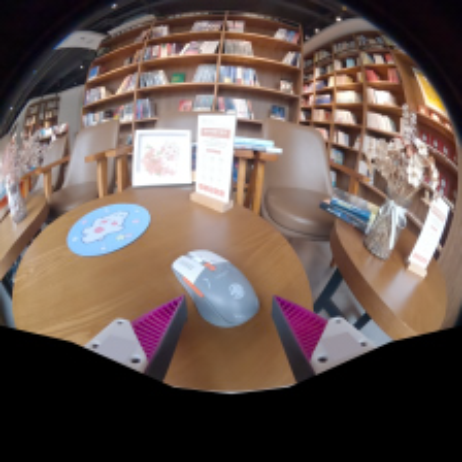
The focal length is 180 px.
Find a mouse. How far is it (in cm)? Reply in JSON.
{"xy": [219, 291], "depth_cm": 18.5}
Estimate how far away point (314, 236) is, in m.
0.661
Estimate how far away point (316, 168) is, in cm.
98.3
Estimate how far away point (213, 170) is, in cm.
39.0
